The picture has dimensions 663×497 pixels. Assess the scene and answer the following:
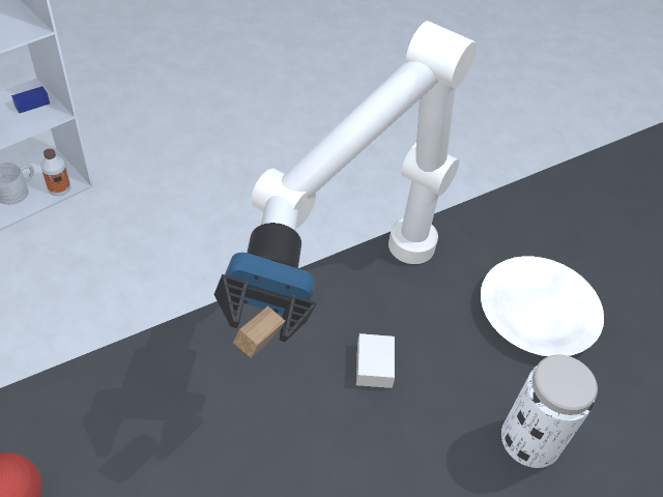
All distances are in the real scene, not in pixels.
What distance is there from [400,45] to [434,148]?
1975 mm

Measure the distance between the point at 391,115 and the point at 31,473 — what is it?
53.6cm

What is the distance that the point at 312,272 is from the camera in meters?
1.056

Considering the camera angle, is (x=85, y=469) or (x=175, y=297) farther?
(x=175, y=297)

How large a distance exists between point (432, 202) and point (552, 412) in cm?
33.2

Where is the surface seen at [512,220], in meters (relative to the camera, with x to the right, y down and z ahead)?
(0.280, -0.044, 1.152)

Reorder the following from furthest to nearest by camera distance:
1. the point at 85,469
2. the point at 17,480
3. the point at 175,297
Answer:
the point at 175,297 → the point at 85,469 → the point at 17,480

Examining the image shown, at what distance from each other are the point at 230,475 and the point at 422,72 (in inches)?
19.58

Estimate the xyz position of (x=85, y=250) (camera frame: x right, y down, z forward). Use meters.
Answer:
(-0.666, 0.004, 2.036)

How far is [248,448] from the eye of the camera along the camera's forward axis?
0.878 m

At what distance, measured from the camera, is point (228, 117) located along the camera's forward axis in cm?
243.5

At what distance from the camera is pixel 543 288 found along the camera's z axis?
41.84 inches

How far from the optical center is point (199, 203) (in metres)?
2.178

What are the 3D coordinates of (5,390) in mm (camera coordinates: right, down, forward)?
(-391, 171, 904)

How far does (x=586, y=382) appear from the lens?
800 millimetres

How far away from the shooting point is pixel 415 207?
101.0cm

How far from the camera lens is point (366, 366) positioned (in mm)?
931

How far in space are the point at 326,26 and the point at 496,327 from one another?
2.067 meters

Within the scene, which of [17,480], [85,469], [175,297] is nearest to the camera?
[17,480]

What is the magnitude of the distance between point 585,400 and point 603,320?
0.841 ft

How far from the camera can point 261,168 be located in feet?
7.522
